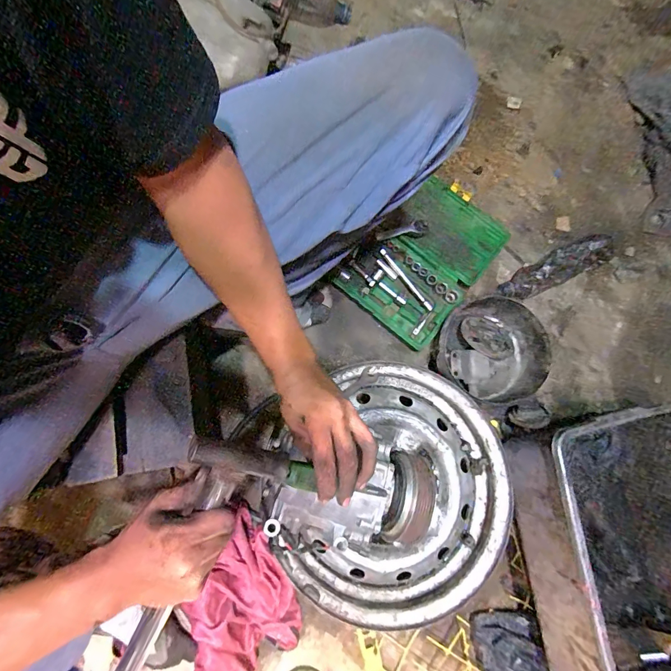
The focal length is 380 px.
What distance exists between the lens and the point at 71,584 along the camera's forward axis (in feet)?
1.028

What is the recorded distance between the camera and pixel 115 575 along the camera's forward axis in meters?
0.325

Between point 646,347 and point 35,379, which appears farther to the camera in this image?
point 646,347

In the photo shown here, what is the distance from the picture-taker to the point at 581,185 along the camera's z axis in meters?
0.834

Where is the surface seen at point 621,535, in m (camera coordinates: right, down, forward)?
(0.473, 0.331, 0.671)

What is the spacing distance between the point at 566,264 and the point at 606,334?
0.527ft

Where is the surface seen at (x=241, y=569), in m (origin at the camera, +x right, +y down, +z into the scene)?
(-0.155, 0.379, 0.617)

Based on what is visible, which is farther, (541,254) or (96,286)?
(541,254)

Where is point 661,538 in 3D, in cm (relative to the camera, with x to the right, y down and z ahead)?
(52.1, 32.5, 65.2)

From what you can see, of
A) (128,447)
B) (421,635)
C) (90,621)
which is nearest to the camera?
(90,621)

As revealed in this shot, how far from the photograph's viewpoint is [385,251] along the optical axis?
2.410ft

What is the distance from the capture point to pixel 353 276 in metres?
0.727

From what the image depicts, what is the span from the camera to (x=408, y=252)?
2.447 feet

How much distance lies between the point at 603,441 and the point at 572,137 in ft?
2.106

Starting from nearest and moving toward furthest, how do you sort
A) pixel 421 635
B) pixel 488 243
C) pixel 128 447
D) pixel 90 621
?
pixel 90 621 → pixel 128 447 → pixel 421 635 → pixel 488 243

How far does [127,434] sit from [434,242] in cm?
62.6

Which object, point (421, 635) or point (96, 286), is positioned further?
point (421, 635)

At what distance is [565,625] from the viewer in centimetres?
55.4

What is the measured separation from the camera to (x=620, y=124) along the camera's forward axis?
0.881m

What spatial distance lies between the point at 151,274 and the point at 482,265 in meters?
0.619

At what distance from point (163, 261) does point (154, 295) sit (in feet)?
0.131

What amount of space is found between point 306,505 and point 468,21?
1.112 metres

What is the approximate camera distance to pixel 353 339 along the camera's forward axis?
2.401 feet
